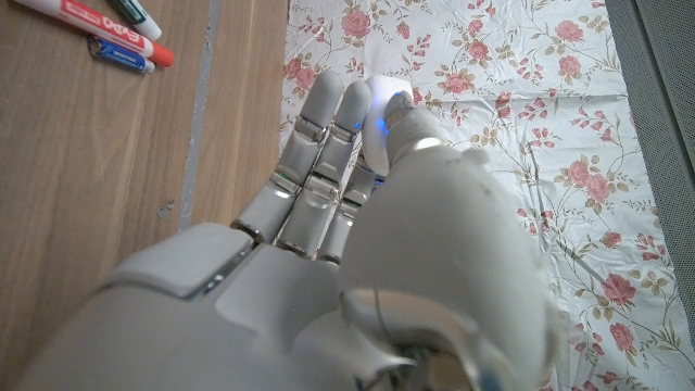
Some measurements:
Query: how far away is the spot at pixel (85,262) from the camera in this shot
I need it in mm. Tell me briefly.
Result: 192 millimeters, roughly.
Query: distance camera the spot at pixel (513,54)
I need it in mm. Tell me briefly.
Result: Roughly 616 millimeters.
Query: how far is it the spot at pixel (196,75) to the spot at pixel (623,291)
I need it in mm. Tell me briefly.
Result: The distance is about 866 millimeters.
